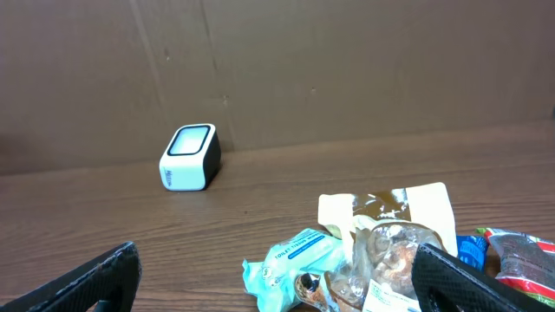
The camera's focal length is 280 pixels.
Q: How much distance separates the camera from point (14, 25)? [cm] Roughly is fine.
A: 60
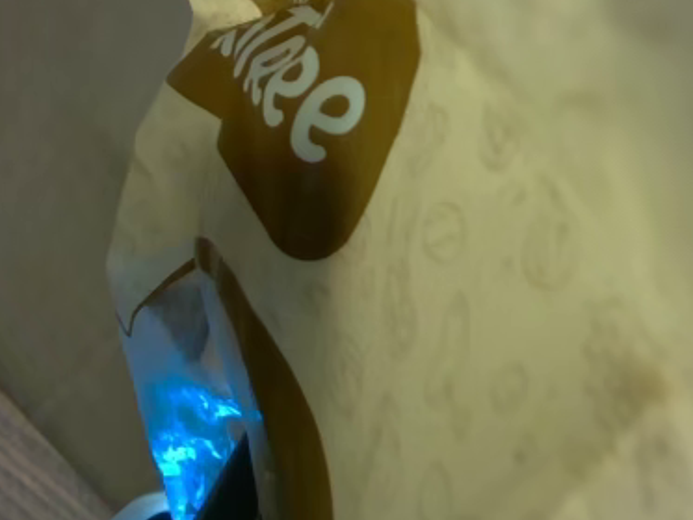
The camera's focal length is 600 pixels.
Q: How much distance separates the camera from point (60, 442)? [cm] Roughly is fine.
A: 30
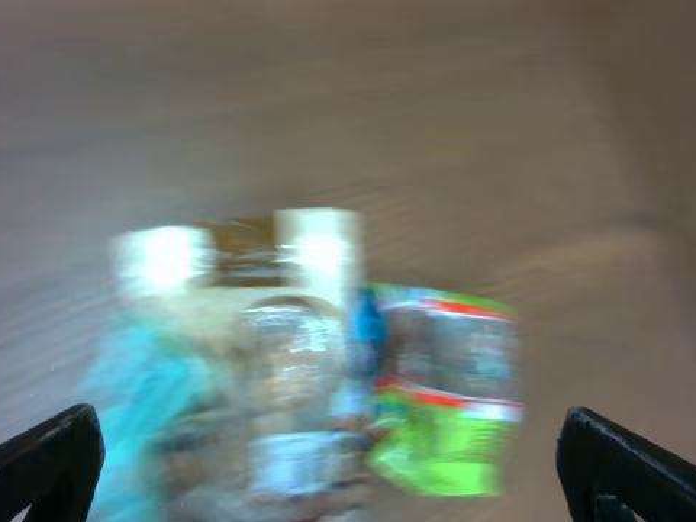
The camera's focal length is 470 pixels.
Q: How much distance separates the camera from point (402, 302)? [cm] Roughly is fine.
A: 37
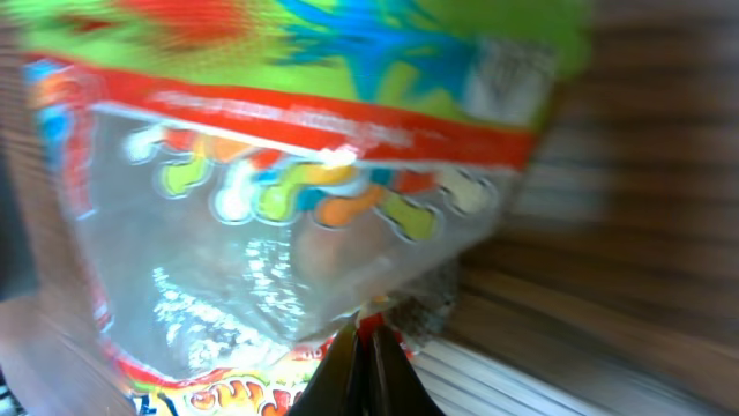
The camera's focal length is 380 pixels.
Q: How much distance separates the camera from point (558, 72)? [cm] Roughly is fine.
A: 7
